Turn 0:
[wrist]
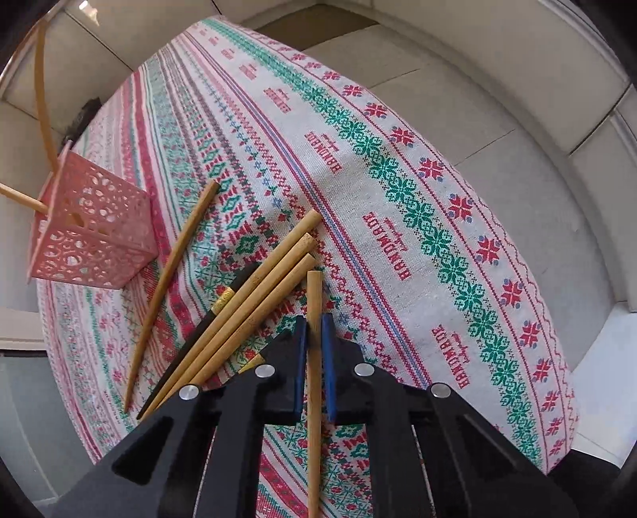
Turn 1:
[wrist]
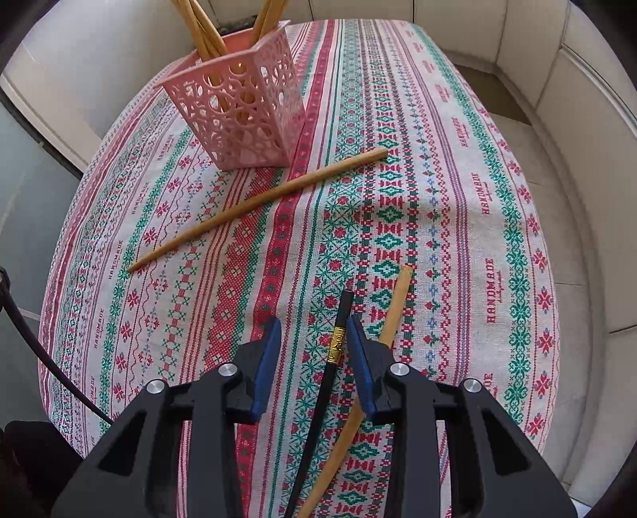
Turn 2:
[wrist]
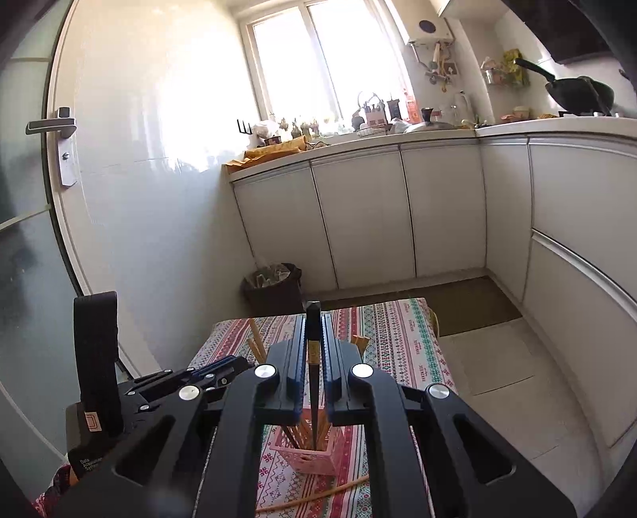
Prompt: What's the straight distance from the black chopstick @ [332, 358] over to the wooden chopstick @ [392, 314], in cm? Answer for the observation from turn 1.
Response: Roughly 3.8 cm

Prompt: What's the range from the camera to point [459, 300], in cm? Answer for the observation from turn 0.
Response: Roughly 10.3 cm

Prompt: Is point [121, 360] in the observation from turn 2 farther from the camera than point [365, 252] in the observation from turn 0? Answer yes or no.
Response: Yes

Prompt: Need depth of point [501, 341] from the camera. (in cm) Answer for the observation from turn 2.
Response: Roughly 68.7 cm

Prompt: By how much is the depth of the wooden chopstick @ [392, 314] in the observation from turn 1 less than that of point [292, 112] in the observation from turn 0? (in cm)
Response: 2.1 cm

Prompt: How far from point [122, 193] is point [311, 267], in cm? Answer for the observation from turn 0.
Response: Roughly 14.4 cm

